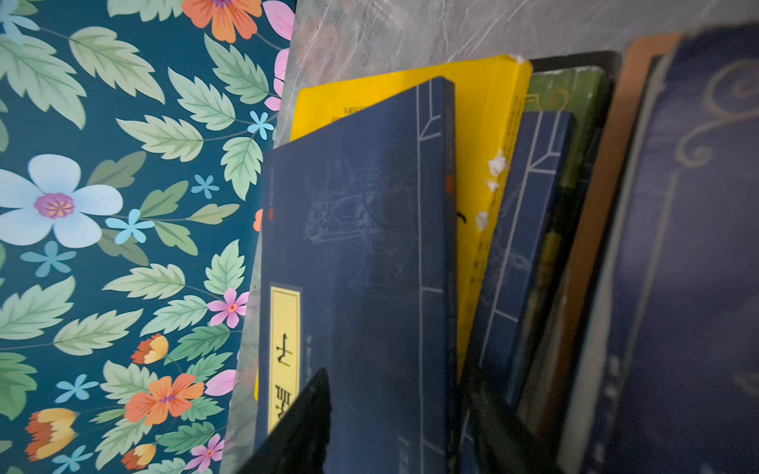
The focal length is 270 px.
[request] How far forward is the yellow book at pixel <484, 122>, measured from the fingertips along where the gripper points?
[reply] The along-axis distance from the fingertips to the yellow book at pixel <484, 122> works out to 0.034 m.
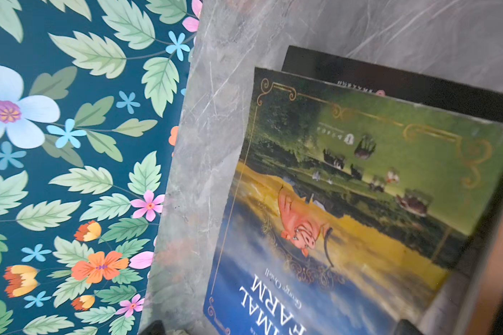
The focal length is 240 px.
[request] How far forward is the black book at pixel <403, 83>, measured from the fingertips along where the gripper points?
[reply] The along-axis distance from the fingertips to the black book at pixel <403, 83> works out to 0.081 m.
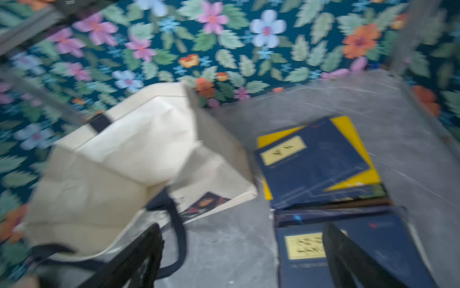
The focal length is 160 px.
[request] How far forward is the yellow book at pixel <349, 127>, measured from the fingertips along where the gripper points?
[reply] The along-axis distance from the fingertips to the yellow book at pixel <349, 127> works out to 0.257 m.
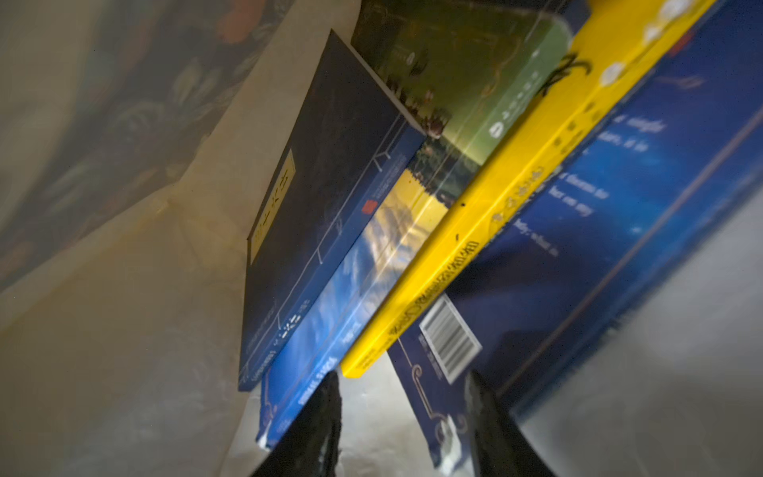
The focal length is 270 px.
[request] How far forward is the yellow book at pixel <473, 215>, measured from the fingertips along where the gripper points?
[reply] The along-axis distance from the fingertips to the yellow book at pixel <473, 215> works out to 0.019 m.
